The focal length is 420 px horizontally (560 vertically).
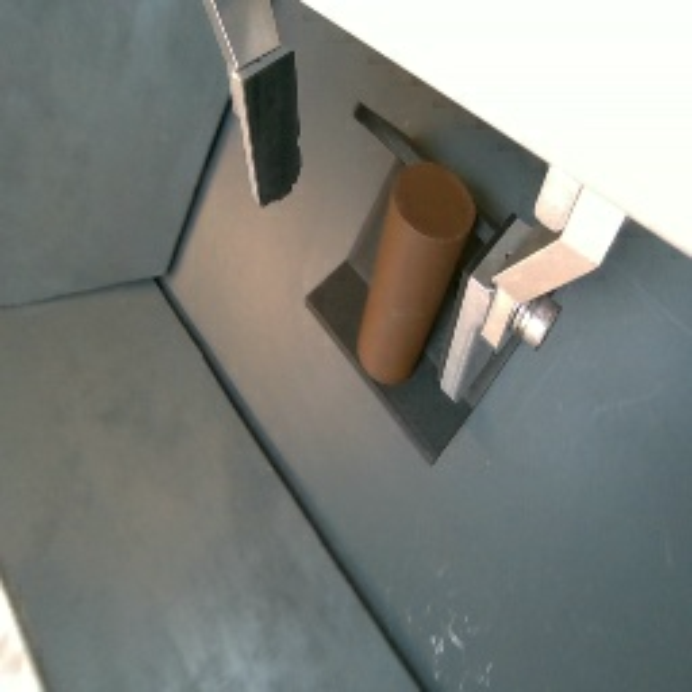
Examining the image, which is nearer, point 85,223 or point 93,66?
point 93,66

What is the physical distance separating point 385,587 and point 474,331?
0.259 meters

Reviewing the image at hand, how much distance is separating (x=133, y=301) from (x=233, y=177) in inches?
5.74

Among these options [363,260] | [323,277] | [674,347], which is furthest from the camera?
[323,277]

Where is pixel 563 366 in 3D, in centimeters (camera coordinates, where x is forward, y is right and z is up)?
(24.9, 13.4, -0.9)

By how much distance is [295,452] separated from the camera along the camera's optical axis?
36.0 centimetres

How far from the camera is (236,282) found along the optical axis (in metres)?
0.378

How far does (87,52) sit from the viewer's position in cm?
33.2

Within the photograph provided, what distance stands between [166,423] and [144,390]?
0.034 metres

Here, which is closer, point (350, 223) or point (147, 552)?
point (350, 223)

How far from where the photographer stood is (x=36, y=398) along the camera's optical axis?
38.3cm

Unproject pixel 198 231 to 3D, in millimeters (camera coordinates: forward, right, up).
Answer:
(397, -132, 81)

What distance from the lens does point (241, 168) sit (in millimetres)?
363

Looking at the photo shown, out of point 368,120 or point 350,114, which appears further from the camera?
point 350,114

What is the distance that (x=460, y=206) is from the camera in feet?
0.655

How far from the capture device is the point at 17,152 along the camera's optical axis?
360 mm

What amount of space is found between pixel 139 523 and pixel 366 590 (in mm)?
191

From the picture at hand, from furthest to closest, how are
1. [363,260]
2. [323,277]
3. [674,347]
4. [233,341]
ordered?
1. [233,341]
2. [323,277]
3. [363,260]
4. [674,347]

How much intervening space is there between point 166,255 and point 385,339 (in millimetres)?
264

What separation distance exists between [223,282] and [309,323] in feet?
0.324

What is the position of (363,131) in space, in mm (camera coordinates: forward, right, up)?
(302, 18, 116)

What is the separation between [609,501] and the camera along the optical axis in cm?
24.3

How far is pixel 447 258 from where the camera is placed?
7.74 inches
